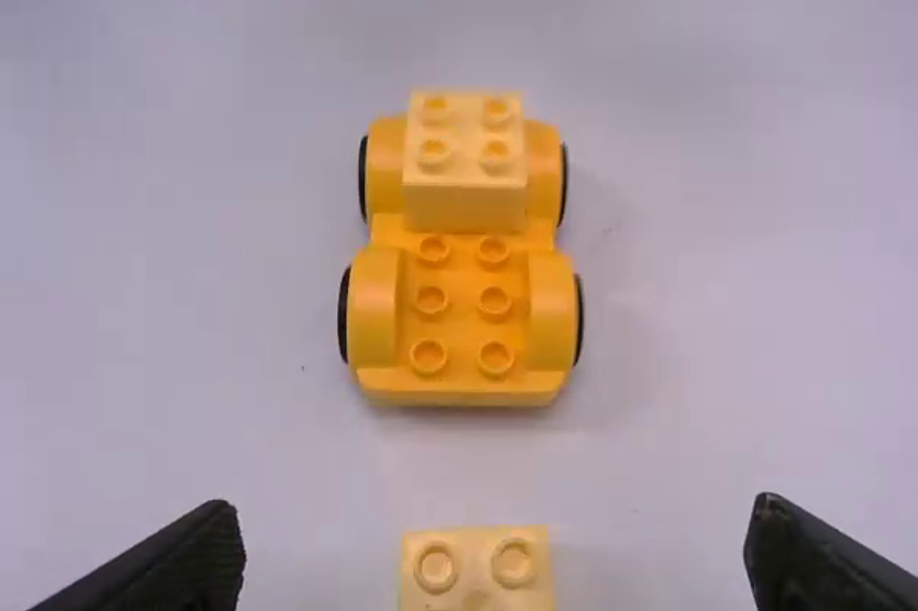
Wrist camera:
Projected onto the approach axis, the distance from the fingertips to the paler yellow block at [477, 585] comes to 1.8 centimeters.
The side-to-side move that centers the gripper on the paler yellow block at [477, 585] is 0.3 centimeters to the left.
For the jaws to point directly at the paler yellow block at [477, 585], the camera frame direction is down.
